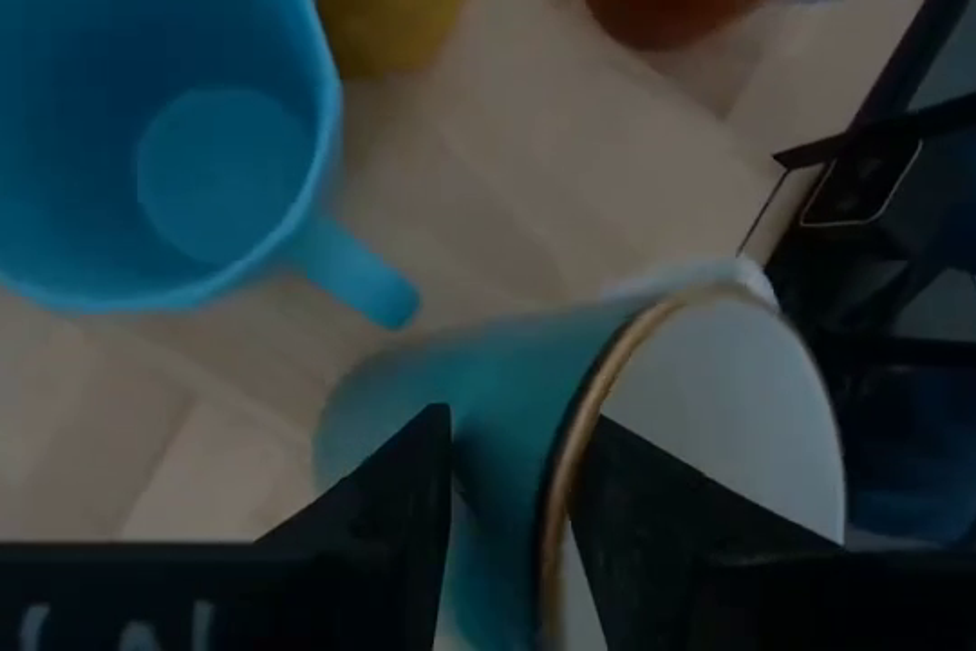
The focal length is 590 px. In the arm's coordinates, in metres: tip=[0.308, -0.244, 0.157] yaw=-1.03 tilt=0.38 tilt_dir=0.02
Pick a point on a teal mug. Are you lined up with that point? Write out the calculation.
Teal mug: at (501, 420)
Spot straight below the gripper: (514, 434)
Offset right in the image ~ -0.006 m
Offset up in the image ~ 0.005 m
Image right, in the arm's axes = (cos(yaw), sin(yaw)) = (cos(-1.03), sin(-1.03)) = (0.515, -0.857)
Image up, in the arm's axes = (-sin(yaw), cos(yaw)) = (0.857, 0.515)
Move = offset right * image right + offset up * image up = -0.006 * (0.515, -0.857) + 0.005 * (0.857, 0.515) = (0.001, 0.008) m
New position = tip + move = (0.308, -0.244) + (0.001, 0.008) = (0.309, -0.236) m
Length of the move = sqrt(0.001**2 + 0.008**2) = 0.008 m
Lined up (within 0.02 m)? 0.008 < 0.02, so yes
